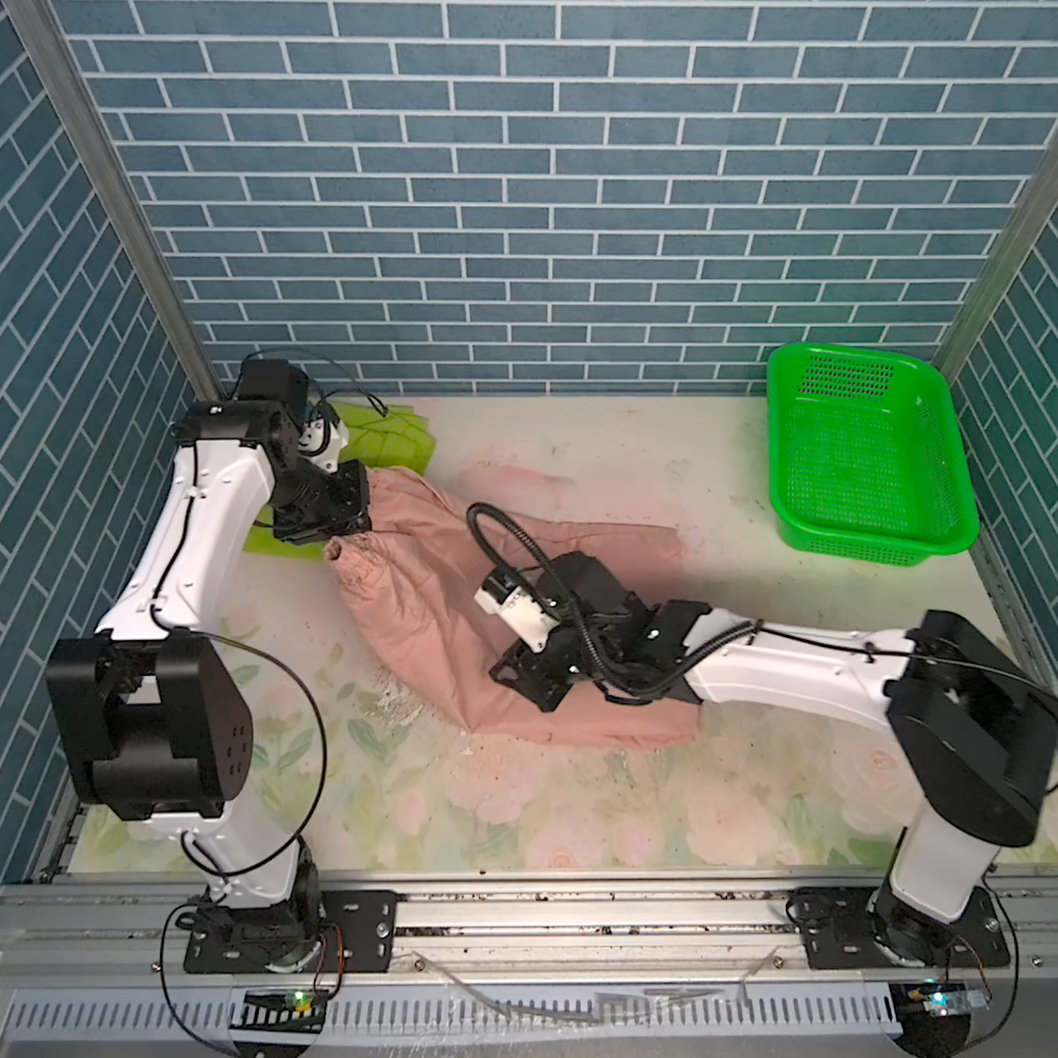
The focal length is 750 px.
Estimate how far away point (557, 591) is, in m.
0.66
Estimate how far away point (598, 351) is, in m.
1.22
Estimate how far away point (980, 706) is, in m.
0.50
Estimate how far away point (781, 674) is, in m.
0.55
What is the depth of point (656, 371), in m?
1.26
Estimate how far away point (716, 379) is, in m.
1.28
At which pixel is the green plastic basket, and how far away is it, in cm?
(868, 448), 118.2 cm
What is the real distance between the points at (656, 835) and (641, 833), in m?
0.02
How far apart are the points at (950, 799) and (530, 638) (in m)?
0.39
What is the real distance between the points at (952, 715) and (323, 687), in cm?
71.3
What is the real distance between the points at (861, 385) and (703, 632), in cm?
75.7
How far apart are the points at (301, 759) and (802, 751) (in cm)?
58.1
